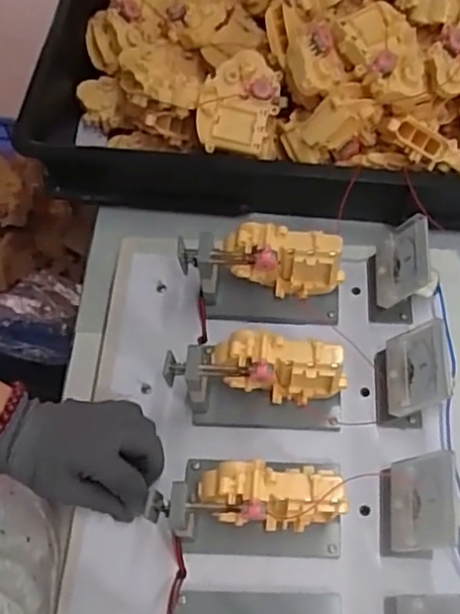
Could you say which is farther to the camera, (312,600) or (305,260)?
(305,260)

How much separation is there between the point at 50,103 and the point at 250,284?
36.7 centimetres

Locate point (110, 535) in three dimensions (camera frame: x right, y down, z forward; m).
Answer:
(-0.089, 0.172, 0.485)

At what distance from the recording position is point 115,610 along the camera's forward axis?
0.464 m

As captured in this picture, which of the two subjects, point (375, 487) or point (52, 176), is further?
point (52, 176)

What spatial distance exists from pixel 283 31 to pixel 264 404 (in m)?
0.370

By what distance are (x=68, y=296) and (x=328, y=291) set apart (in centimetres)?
59.1

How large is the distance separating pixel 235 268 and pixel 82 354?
20.4 centimetres

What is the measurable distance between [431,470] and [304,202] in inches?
13.64

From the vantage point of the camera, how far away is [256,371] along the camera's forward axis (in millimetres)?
467

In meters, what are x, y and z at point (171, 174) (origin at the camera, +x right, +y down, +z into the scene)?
(-0.056, -0.128, 0.638)

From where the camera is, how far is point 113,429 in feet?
1.610

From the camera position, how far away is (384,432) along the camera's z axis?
518 mm

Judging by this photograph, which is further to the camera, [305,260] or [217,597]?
[305,260]

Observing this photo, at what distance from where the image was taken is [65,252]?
123.0 cm

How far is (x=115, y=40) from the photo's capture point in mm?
744

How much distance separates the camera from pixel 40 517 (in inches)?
21.11

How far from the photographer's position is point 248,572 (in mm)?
477

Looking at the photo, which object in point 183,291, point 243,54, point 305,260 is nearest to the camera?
point 305,260

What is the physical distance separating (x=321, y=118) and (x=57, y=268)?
2.490 ft

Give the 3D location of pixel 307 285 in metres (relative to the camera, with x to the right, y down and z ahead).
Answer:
(0.067, -0.018, 0.551)

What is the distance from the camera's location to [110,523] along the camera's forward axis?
0.489 meters

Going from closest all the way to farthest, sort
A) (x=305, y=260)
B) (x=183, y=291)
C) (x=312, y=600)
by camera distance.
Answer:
(x=312, y=600) < (x=305, y=260) < (x=183, y=291)
